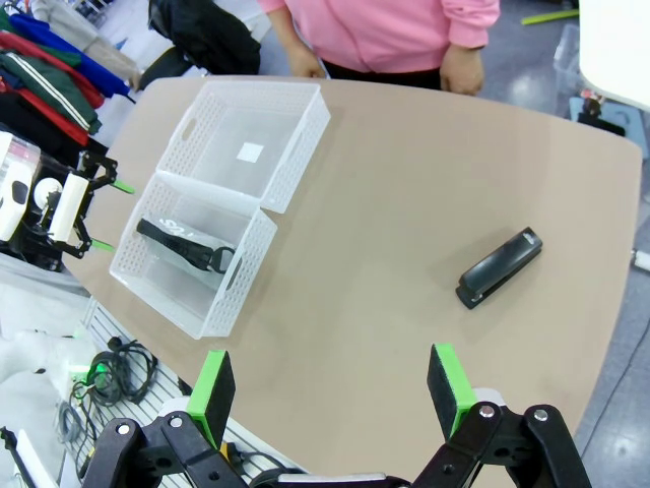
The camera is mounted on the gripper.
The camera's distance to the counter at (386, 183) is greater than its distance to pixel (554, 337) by 15 cm.
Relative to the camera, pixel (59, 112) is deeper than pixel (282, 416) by 94 cm.
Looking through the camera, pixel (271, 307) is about 54 cm away.
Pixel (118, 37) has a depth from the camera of 350 cm.
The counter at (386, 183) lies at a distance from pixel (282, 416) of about 37 cm.
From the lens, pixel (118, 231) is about 77 cm away.
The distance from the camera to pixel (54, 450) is 87 cm.
